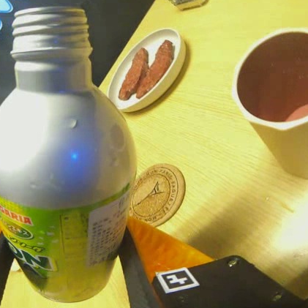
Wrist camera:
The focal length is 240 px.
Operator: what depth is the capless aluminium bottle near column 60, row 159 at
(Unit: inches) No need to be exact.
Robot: about 3 inches
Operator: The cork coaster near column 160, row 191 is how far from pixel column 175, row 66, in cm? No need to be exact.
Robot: about 21 centimeters
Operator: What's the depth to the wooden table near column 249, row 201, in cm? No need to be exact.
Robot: about 20 centimeters
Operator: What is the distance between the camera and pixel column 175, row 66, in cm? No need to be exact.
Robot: about 35 centimeters
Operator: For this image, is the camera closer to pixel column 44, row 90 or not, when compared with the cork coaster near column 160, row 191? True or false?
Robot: true
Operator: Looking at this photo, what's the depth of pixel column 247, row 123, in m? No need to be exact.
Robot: about 0.24 meters
